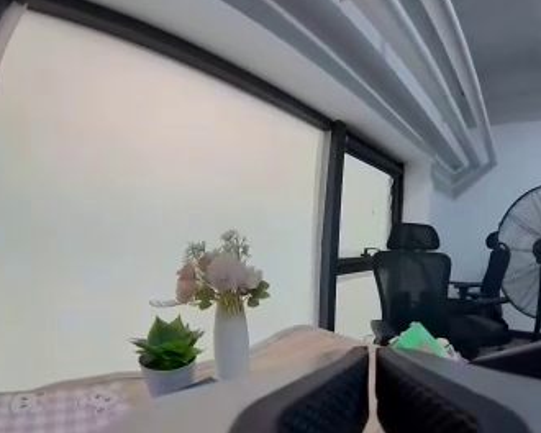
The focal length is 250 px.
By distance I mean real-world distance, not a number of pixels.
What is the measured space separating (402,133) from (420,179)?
62.5 centimetres

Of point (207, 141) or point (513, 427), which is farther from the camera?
point (207, 141)

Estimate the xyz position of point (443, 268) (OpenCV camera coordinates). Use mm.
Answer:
(1049, 332, 1254)

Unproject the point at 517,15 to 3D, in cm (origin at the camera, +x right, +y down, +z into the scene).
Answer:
(214.2, -212.6, 121.5)

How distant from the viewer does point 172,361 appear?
42.9cm

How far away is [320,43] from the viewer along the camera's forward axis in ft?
3.273

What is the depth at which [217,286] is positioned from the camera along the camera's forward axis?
44.8 centimetres

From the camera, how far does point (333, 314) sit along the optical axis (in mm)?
1402

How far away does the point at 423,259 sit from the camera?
129.5 centimetres

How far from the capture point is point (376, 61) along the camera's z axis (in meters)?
1.142

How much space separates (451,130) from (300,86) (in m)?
1.388

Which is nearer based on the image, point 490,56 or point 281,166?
point 281,166

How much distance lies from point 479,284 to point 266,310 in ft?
6.364

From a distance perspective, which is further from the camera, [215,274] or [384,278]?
[384,278]

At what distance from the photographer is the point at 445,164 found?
7.318 feet

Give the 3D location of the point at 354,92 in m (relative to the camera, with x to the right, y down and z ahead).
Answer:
(0.390, -0.645, 1.147)

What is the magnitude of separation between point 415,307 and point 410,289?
0.114 m

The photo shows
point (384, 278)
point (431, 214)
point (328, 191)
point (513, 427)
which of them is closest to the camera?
point (513, 427)

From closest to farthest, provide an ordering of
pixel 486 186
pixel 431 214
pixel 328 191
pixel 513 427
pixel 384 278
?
pixel 513 427 → pixel 384 278 → pixel 328 191 → pixel 431 214 → pixel 486 186

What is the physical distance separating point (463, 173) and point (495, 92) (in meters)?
1.220

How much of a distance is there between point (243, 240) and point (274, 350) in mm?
390

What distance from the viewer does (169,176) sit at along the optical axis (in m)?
1.011

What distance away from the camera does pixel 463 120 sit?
1431 millimetres
